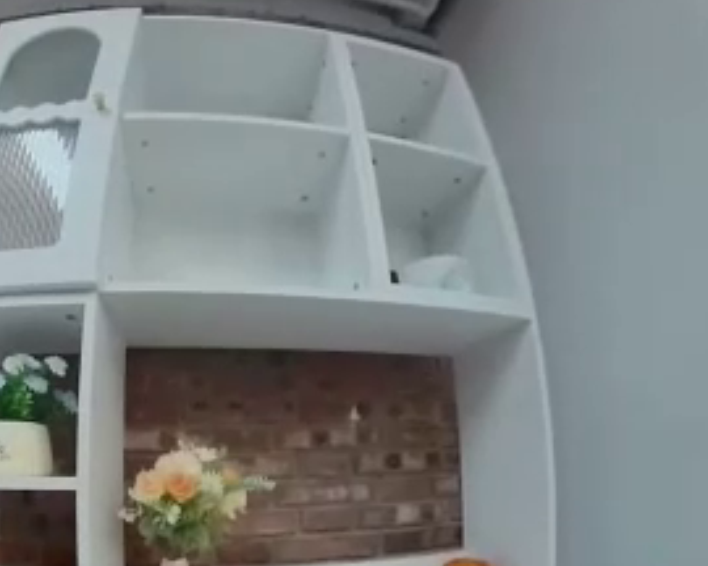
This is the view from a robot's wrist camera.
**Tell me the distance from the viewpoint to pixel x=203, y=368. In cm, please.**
Approximately 75.7 centimeters.

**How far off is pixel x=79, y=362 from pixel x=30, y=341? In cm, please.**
Somewhere around 9.5 centimeters.

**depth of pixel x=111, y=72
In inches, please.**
About 24.1 inches from the camera.

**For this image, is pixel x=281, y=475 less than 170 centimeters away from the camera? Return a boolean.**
True

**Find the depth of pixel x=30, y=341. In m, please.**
About 0.489 meters.

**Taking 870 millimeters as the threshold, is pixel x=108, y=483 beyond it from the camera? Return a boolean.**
False

